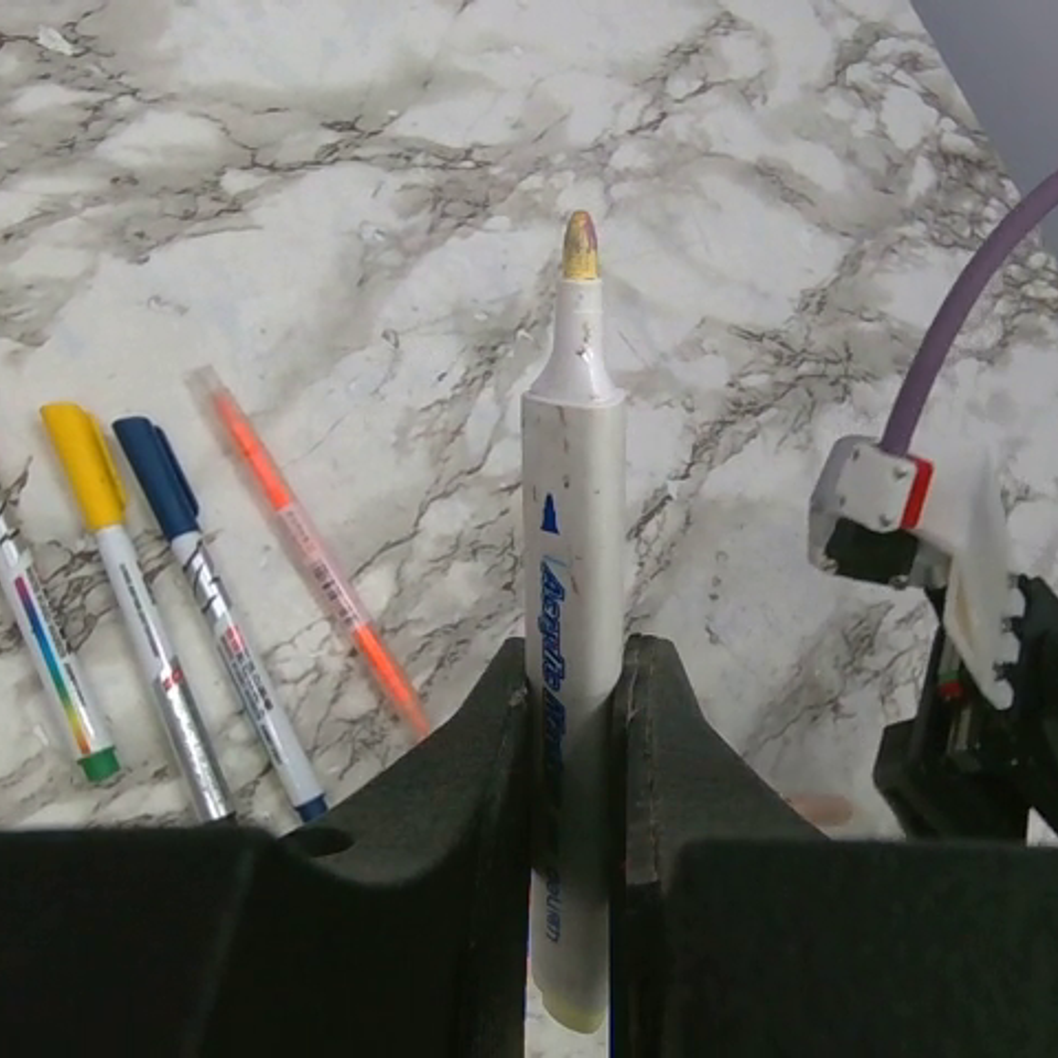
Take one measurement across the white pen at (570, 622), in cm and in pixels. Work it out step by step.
Real span ~ 1.2 cm
Endpoints: (525, 622), (622, 622)
Span in pixels = 622 - 525 = 97 px
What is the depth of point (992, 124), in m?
0.660
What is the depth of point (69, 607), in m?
0.290
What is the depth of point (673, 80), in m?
0.487
